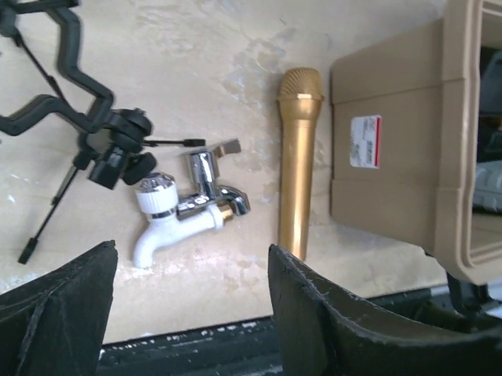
[request] If this photo were printed on thin paper and viewed through the back against a light, would the gold microphone at column 301, row 98 appear to the right or left of the white tap at column 168, row 231?
[reply] left
[request] Moving sideways, through which edge could the white tap at column 168, row 231 leave the frame only after the longer trip: right or left?
[reply] right
